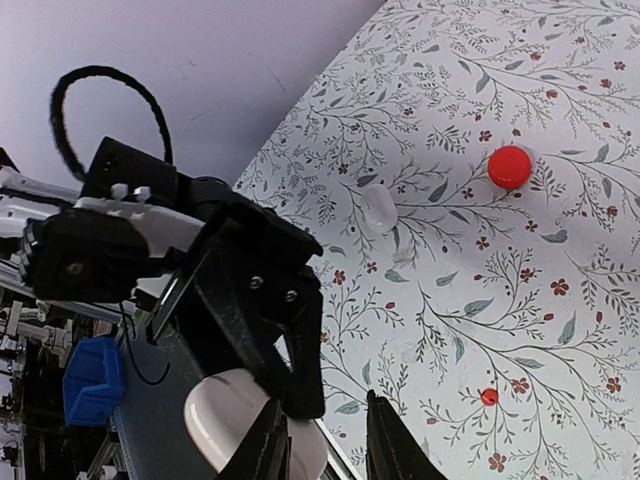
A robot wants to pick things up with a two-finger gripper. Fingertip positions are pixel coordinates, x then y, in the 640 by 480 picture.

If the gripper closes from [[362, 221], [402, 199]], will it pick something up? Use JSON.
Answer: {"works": true}

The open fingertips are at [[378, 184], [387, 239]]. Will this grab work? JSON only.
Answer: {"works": true}

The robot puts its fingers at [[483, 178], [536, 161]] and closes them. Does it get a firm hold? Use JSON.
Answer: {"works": true}

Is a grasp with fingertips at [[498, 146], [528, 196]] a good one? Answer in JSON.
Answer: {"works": true}

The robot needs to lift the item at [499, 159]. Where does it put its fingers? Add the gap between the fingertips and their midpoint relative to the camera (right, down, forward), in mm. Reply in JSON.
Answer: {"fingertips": [[481, 179], [539, 162]], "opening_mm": 69, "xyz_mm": [203, -71, 323]}

